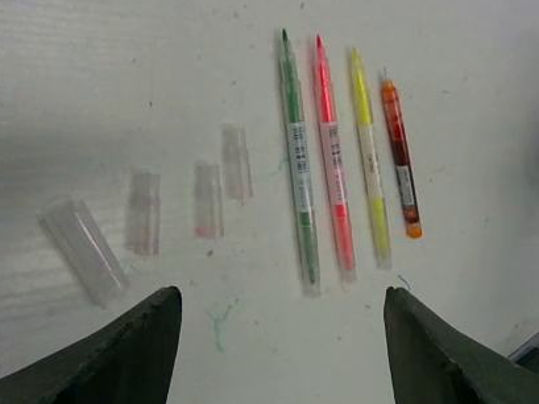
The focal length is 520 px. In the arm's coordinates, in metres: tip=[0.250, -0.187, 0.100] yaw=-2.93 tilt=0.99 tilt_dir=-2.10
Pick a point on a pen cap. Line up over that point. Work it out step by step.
Pen cap: at (67, 222)
Going straight down, the gripper lands at: (132, 241)
Error right in the image ~ -0.025 m
Error up in the image ~ 0.012 m
Image right, in the arm's axes = (cos(yaw), sin(yaw)) = (cos(-2.93), sin(-2.93)) = (-0.978, -0.210)
Image up, in the arm's axes = (-sin(yaw), cos(yaw)) = (0.210, -0.978)
Move = error right * image right + error up * image up = -0.025 * (-0.978, -0.210) + 0.012 * (0.210, -0.978) = (0.027, -0.006) m
New position = tip + move = (0.250, -0.187) + (0.027, -0.006) = (0.277, -0.193) m
Length of the move = sqrt(0.027**2 + (-0.006)**2) = 0.028 m
Lined up before the move (within 0.02 m)? 0.028 >= 0.02, so no
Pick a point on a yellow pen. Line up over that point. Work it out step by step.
Yellow pen: at (357, 74)
Going straight down, the gripper lands at: (132, 241)
Error right in the image ~ 0.139 m
Error up in the image ~ 0.076 m
Image right, in the arm's axes = (cos(yaw), sin(yaw)) = (cos(-2.93), sin(-2.93)) = (-0.978, -0.210)
Image up, in the arm's axes = (-sin(yaw), cos(yaw)) = (0.210, -0.978)
Move = error right * image right + error up * image up = 0.139 * (-0.978, -0.210) + 0.076 * (0.210, -0.978) = (-0.120, -0.104) m
New position = tip + move = (0.250, -0.187) + (-0.120, -0.104) = (0.130, -0.291) m
Length of the move = sqrt((-0.120)**2 + (-0.104)**2) = 0.159 m
Lined up before the move (within 0.02 m)? 0.159 >= 0.02, so no
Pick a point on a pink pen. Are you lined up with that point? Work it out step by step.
Pink pen: at (328, 127)
Going straight down, the gripper lands at: (132, 241)
Error right in the image ~ 0.113 m
Error up in the image ~ 0.045 m
Image right, in the arm's axes = (cos(yaw), sin(yaw)) = (cos(-2.93), sin(-2.93)) = (-0.978, -0.210)
Image up, in the arm's axes = (-sin(yaw), cos(yaw)) = (0.210, -0.978)
Move = error right * image right + error up * image up = 0.113 * (-0.978, -0.210) + 0.045 * (0.210, -0.978) = (-0.101, -0.068) m
New position = tip + move = (0.250, -0.187) + (-0.101, -0.068) = (0.149, -0.255) m
Length of the move = sqrt((-0.101)**2 + (-0.068)**2) = 0.122 m
Lined up (within 0.02 m)? 0.122 >= 0.02, so no
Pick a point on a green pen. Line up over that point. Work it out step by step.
Green pen: at (290, 86)
Going straight down, the gripper lands at: (132, 241)
Error right in the image ~ 0.085 m
Error up in the image ~ 0.066 m
Image right, in the arm's axes = (cos(yaw), sin(yaw)) = (cos(-2.93), sin(-2.93)) = (-0.978, -0.210)
Image up, in the arm's axes = (-sin(yaw), cos(yaw)) = (0.210, -0.978)
Move = error right * image right + error up * image up = 0.085 * (-0.978, -0.210) + 0.066 * (0.210, -0.978) = (-0.069, -0.082) m
New position = tip + move = (0.250, -0.187) + (-0.069, -0.082) = (0.181, -0.269) m
Length of the move = sqrt((-0.069)**2 + (-0.082)**2) = 0.107 m
Lined up before the move (within 0.02 m)? 0.107 >= 0.02, so no
